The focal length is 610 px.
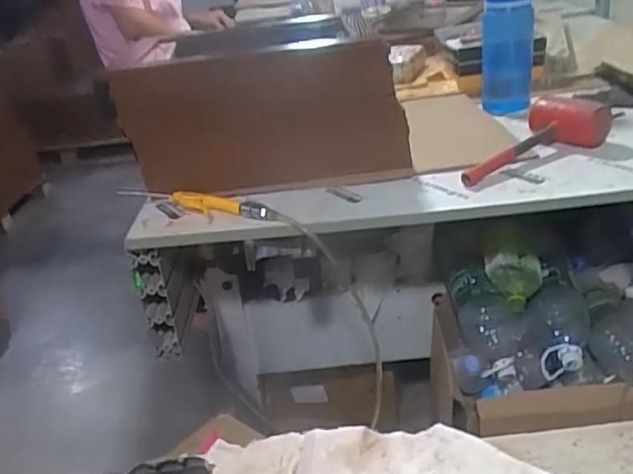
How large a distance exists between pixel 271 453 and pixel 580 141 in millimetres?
865

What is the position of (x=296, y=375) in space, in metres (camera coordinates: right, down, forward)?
(-0.055, 0.377, 1.676)

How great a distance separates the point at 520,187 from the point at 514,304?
0.295m

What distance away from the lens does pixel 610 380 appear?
1202 millimetres

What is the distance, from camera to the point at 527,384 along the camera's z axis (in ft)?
3.900

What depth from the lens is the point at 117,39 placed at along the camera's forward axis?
2222 mm

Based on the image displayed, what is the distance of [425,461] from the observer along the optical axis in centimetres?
49.0

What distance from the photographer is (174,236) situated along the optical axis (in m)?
1.049

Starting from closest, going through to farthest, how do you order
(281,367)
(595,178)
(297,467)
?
(297,467) < (595,178) < (281,367)

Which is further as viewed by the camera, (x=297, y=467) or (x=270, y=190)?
(x=270, y=190)

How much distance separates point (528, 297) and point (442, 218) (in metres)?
0.352

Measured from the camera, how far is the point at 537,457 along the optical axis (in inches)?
19.33

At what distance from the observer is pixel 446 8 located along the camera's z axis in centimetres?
269.0

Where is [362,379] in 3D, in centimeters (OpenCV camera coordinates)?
(12.5, 38.7, 167.3)

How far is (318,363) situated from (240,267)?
12.99 inches

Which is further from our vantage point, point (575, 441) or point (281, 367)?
point (281, 367)

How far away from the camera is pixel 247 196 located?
1.182 metres

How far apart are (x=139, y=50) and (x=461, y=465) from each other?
6.347 ft

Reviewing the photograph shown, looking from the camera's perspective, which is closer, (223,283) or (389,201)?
(389,201)

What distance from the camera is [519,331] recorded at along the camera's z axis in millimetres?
1277

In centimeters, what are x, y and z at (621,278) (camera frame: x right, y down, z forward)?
(70.9, 9.8, 144.4)

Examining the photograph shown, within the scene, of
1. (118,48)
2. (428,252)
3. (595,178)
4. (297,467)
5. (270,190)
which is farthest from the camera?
(118,48)

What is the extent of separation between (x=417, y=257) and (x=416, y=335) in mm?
221
